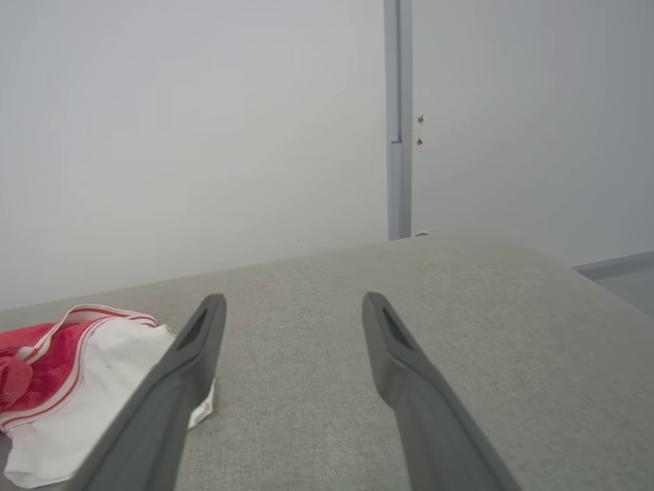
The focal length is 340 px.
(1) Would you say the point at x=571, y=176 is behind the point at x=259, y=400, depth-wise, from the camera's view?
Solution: yes
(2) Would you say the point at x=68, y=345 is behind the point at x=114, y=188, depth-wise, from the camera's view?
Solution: no
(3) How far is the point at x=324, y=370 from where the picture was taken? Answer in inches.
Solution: The depth of the point at x=324, y=370 is 10 in.
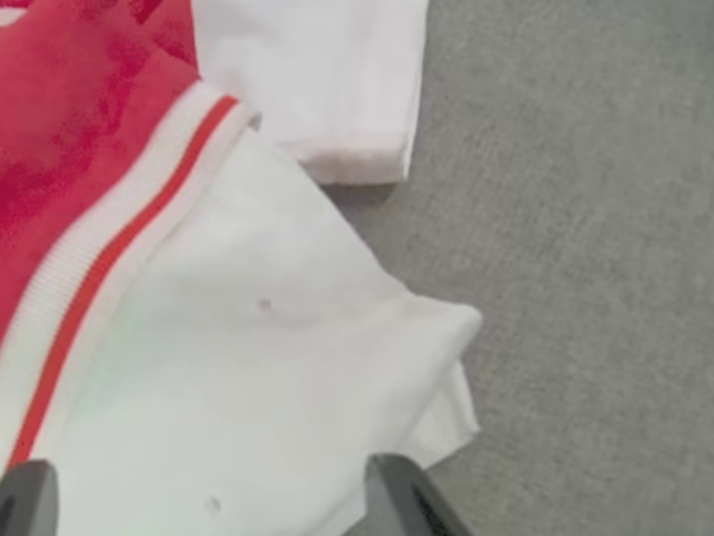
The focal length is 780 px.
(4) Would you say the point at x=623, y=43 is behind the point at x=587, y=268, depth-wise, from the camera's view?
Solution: yes
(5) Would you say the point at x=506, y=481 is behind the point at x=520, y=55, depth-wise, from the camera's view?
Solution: no
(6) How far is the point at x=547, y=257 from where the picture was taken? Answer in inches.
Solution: The depth of the point at x=547, y=257 is 9 in.
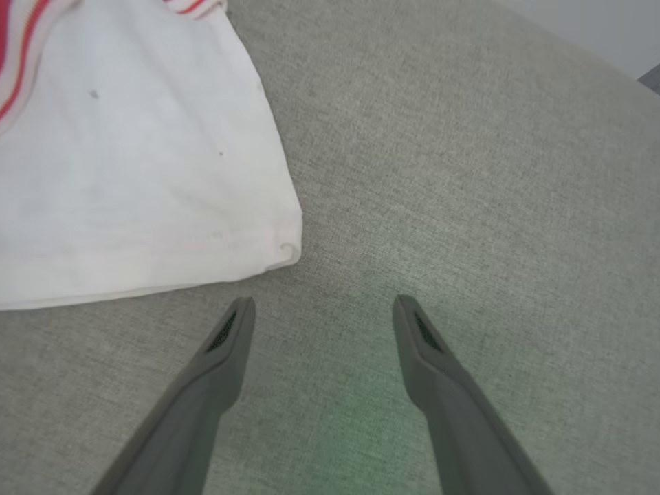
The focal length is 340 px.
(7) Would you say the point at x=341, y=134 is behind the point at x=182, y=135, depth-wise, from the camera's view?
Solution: yes
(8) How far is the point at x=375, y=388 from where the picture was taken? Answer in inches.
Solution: The depth of the point at x=375, y=388 is 5 in.
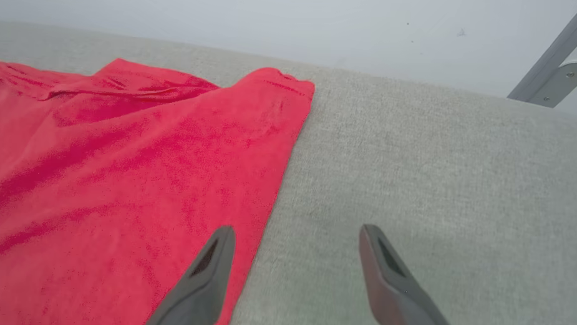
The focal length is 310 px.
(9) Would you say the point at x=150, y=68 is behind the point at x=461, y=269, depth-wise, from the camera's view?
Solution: yes
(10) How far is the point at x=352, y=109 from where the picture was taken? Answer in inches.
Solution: The depth of the point at x=352, y=109 is 11 in.
